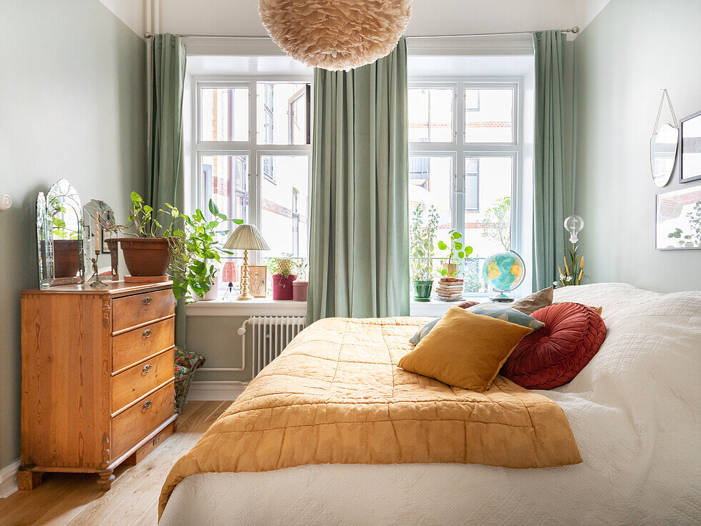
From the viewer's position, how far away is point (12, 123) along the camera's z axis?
7.36 ft

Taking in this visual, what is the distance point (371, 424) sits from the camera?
4.09ft

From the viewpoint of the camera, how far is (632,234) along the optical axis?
8.59ft

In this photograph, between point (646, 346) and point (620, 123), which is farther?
point (620, 123)

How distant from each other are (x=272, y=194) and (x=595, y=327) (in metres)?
2.79

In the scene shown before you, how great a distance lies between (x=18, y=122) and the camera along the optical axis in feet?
7.50

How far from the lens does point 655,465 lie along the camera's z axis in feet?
3.97

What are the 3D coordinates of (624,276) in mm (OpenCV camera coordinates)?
(1585, 76, 2711)

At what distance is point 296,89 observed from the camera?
3.87 metres

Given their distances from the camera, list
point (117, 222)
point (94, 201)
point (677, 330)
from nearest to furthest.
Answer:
point (677, 330), point (94, 201), point (117, 222)

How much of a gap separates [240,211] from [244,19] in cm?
143

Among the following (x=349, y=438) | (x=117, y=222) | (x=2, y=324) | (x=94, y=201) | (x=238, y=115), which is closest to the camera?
(x=349, y=438)

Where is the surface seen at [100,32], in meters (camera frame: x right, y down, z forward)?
(-1.55, -1.43, 2.97)

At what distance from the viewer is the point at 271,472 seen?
120cm

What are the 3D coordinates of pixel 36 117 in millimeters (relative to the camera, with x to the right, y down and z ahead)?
(-1577, -732, 2407)

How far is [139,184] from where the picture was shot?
3.48 m

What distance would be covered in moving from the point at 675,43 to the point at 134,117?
10.9ft

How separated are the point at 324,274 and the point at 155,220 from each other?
1.21m

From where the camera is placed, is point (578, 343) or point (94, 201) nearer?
point (578, 343)

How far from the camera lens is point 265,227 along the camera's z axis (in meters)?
3.86

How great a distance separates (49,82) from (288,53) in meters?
1.43

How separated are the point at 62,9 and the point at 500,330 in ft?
9.20

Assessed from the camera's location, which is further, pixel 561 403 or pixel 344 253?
pixel 344 253
